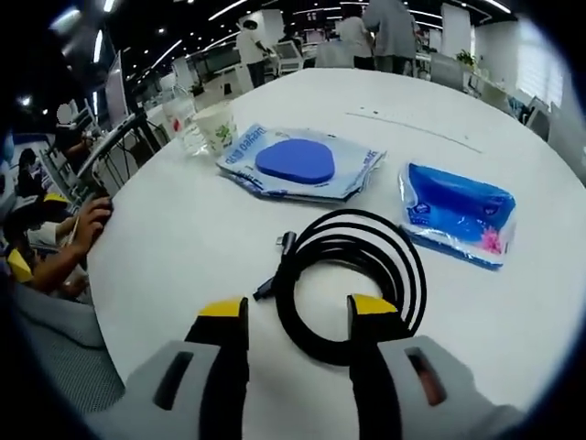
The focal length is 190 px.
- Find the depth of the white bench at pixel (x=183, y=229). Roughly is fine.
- about 8 in
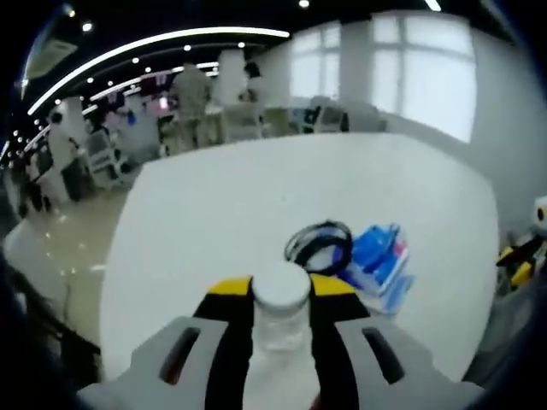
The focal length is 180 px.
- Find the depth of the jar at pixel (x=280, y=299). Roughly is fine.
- about 3 in
